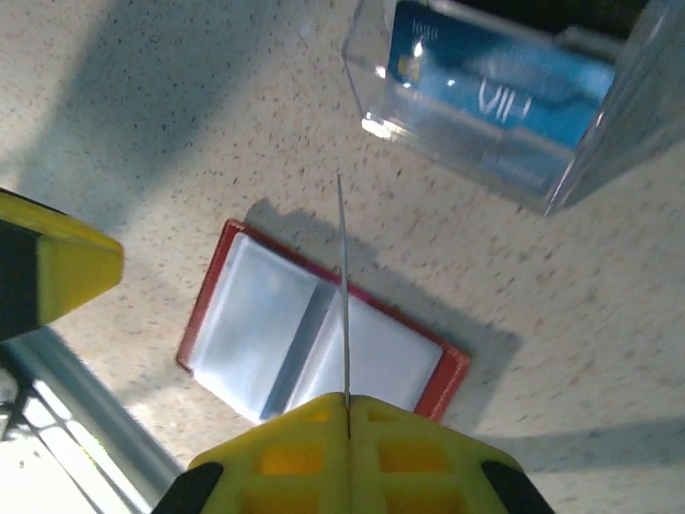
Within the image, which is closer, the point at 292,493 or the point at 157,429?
the point at 292,493

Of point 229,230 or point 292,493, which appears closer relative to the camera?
point 292,493

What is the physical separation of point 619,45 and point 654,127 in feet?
0.159

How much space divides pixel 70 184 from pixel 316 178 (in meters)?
0.220

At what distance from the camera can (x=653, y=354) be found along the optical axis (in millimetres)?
167

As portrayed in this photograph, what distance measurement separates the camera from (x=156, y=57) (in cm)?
28.3

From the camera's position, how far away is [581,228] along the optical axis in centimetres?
17.7

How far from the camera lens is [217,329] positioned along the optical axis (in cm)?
25.2

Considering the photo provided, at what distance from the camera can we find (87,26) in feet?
1.027

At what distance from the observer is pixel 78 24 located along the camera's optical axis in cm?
31.7

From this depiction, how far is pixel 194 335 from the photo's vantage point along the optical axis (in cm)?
26.5

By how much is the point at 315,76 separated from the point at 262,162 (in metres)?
0.056

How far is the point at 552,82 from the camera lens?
147mm

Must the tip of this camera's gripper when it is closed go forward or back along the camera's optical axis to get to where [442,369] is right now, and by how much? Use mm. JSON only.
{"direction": "forward", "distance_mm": 103}

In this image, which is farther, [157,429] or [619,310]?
[157,429]

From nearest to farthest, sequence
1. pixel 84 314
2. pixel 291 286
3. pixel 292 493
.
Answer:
pixel 292 493
pixel 291 286
pixel 84 314

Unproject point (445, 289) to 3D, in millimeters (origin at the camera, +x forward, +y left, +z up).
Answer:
(203, -49, -14)

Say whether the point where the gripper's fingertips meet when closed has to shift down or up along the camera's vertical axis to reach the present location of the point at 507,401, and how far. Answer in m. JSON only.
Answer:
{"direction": "down", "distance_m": 0.030}

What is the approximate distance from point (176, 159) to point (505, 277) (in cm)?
21.7

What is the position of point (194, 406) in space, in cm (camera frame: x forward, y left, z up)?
(27.4, 9.8, -9.5)

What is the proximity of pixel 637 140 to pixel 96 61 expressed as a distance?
0.349 metres

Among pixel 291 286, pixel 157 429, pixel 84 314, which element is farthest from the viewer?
pixel 84 314

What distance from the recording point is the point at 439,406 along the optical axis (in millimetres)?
197

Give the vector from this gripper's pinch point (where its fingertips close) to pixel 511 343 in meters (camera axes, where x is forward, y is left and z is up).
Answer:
(0.097, -0.075, -0.003)

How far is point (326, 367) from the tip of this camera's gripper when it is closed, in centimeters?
12.9

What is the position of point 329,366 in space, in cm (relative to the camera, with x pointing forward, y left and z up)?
(22.0, 0.8, -5.5)

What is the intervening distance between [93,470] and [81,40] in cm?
33.0
